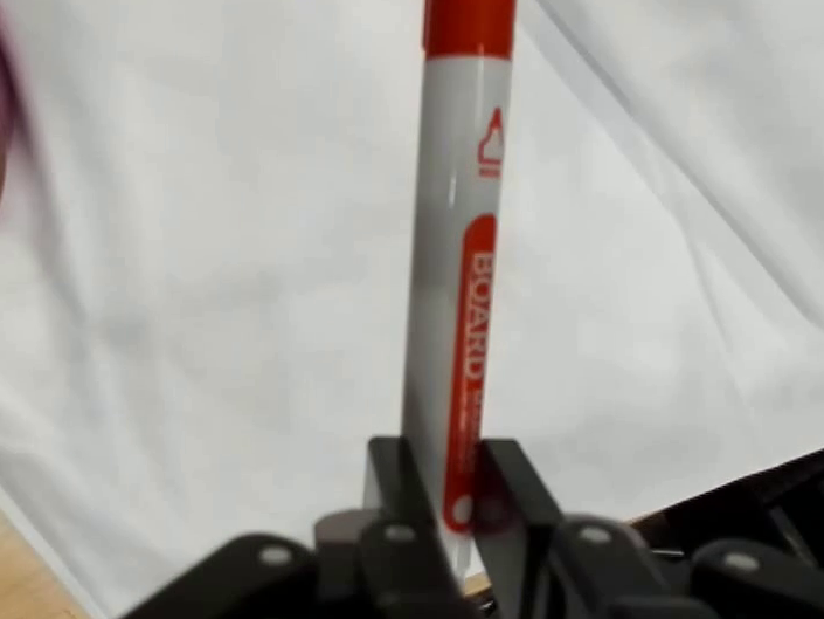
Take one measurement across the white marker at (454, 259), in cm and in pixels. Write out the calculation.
Actual span ≈ 1.4 cm
Edges: (412, 256), (494, 262)
Apparent span = √((494 − 412)² + (262 − 256)²) = 82 px
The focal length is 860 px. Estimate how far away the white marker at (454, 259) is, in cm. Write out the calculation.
Distance from the camera = focal length × actual span / apparent span = 860 × 1.4 / 82 = 14.7 cm
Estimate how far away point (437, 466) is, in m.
0.160
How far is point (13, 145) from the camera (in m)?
0.296
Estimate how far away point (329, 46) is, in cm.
27.6
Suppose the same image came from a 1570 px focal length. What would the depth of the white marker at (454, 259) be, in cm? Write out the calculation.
Distance from the camera = focal length × actual span / apparent span = 1570 × 1.4 / 82 = 26.8 cm
